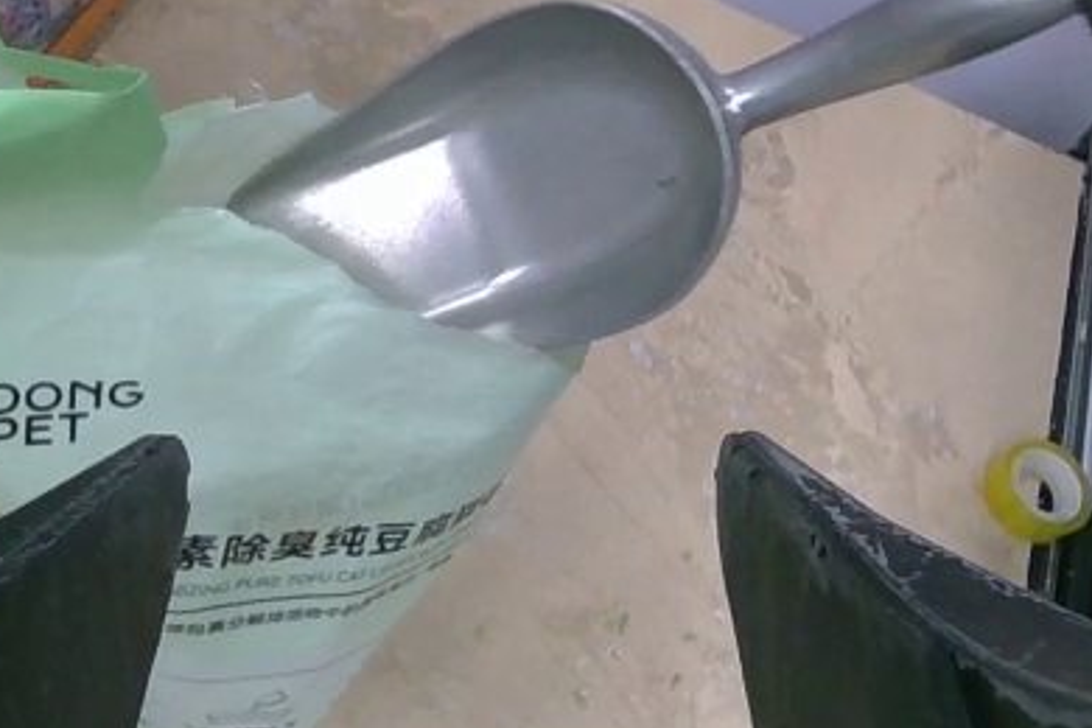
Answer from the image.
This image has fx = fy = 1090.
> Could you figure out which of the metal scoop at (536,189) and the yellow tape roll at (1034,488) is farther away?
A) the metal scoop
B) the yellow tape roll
B) the yellow tape roll
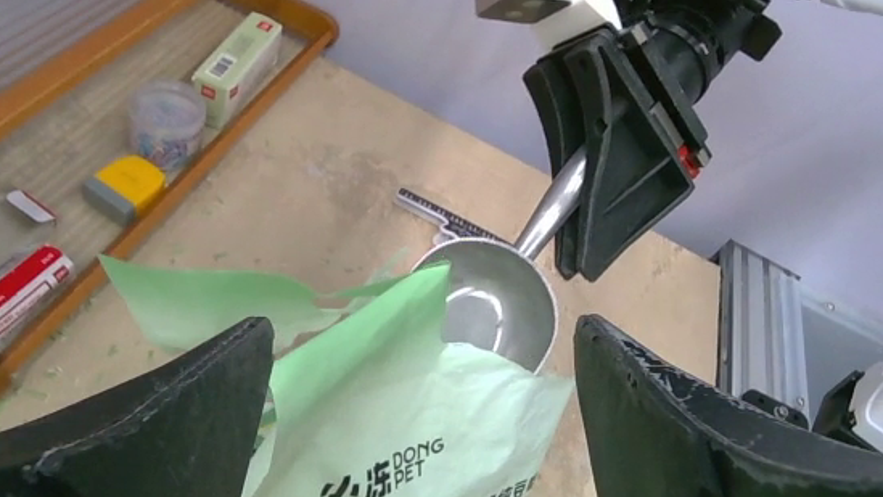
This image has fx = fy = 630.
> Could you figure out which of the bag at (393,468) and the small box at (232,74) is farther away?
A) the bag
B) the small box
B) the small box
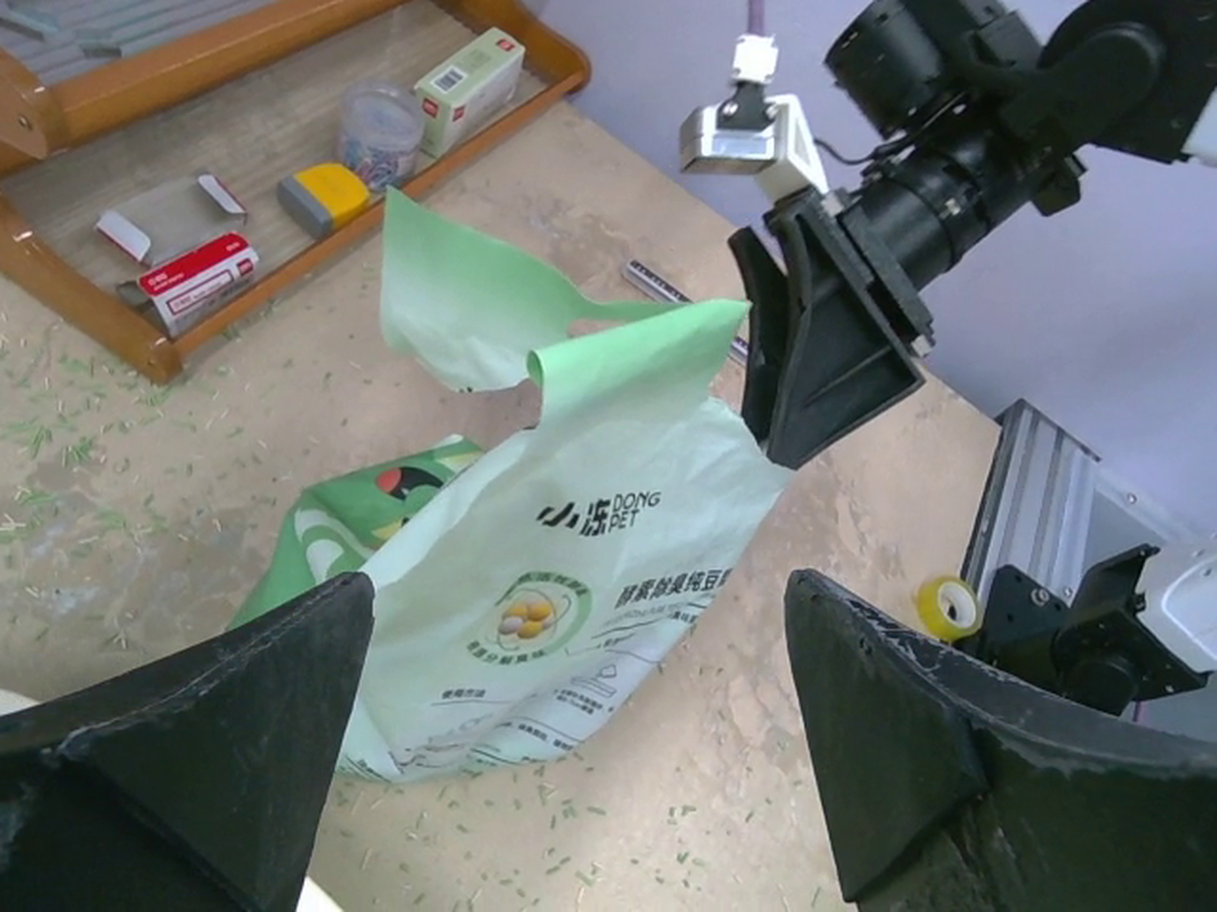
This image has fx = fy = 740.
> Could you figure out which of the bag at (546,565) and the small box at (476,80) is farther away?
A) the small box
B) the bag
A) the small box
